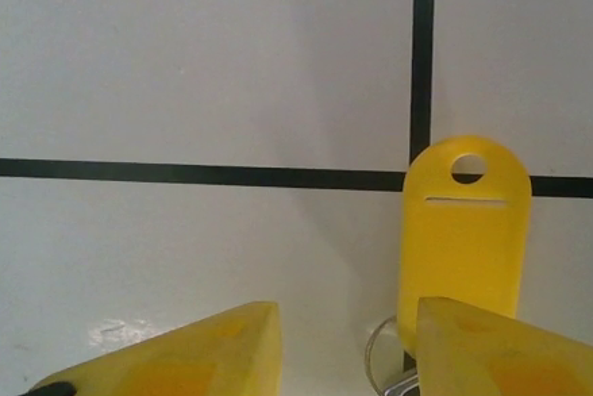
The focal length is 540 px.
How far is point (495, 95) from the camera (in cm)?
10.1
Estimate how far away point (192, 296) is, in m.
0.111
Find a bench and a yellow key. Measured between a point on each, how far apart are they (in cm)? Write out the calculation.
Bench: pixel (174, 4), depth ≈ 10.6 cm
Yellow key: pixel (465, 226), depth ≈ 9.5 cm
Difference in the image plane ≈ 6.9 cm
Depth difference = 10.6 - 9.5 = 1.1 cm
Straight-line distance = √(difference in the image plane² + depth difference²) = √(6.9² + 1.1²) = 7.0 cm
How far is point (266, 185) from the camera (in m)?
0.107
